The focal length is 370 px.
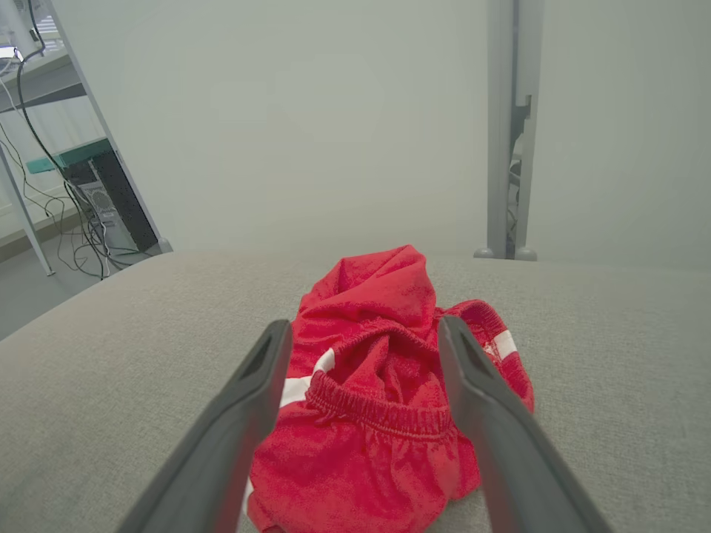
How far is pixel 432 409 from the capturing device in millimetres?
170

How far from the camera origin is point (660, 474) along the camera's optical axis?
0.570 ft

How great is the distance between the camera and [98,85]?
36.85 inches

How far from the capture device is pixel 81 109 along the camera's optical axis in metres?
2.094

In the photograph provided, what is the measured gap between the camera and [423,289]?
0.252 meters

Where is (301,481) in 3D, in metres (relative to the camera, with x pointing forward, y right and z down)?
(0.164, -0.026, 0.101)

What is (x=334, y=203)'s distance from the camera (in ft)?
2.630

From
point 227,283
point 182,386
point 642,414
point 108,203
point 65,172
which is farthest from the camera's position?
point 108,203

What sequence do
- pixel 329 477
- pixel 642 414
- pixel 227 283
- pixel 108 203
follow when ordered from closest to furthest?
pixel 329 477, pixel 642 414, pixel 227 283, pixel 108 203

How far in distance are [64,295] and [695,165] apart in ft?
6.656

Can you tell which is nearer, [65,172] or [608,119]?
[608,119]

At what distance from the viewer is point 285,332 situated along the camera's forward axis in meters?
0.098

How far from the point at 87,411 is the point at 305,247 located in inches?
24.44

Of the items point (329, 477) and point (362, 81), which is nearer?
point (329, 477)

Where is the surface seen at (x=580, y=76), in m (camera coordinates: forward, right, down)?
(0.528, 0.320, -0.271)

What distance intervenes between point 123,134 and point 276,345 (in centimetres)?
112.9

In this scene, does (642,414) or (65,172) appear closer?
(642,414)

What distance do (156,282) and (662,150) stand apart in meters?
0.747

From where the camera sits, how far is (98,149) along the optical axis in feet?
4.870

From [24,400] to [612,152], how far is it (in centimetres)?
79.4

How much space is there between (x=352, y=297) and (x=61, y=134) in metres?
2.528

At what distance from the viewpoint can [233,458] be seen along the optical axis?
0.213 feet

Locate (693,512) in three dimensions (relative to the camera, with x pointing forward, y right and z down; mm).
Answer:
(155, 162, 117)
